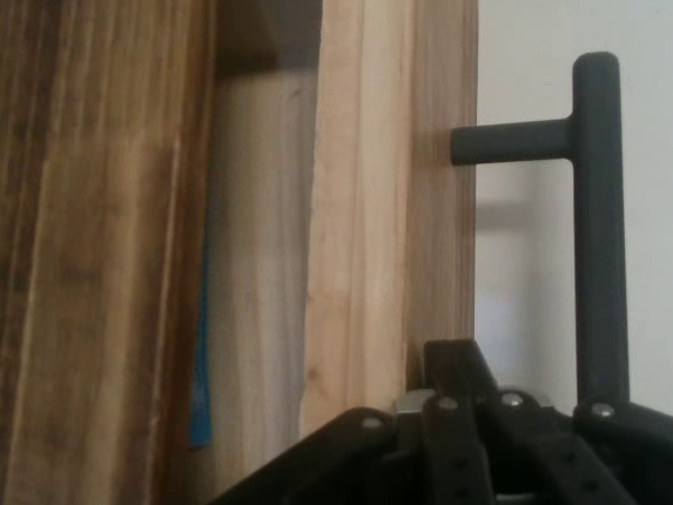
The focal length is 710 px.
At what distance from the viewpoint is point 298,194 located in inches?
12.32

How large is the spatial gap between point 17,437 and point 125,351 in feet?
0.15

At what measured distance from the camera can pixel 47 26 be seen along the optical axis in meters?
0.25

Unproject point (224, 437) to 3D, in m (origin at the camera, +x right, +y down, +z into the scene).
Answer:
(-0.047, 0.079, 0.300)

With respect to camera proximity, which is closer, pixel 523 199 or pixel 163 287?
pixel 163 287

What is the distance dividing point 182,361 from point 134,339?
0.051 ft

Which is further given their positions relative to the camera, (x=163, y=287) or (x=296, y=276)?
(x=296, y=276)

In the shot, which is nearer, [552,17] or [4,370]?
[4,370]

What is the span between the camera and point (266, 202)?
1.044ft

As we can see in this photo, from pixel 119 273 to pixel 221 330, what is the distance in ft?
0.34

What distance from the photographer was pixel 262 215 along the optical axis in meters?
0.32

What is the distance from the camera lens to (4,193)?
0.24 meters

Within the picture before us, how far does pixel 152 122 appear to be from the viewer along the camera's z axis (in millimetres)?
221

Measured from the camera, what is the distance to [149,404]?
202 mm

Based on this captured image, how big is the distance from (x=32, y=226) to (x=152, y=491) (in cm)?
9.5

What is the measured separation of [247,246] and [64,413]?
0.406 ft

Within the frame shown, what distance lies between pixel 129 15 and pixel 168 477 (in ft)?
0.48

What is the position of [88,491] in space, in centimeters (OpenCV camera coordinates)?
(-7.1, 6.9, 20.4)

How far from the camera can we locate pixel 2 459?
21.7cm

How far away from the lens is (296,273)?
1.003 ft

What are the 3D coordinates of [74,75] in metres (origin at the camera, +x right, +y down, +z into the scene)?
(-0.087, -0.059, 0.237)
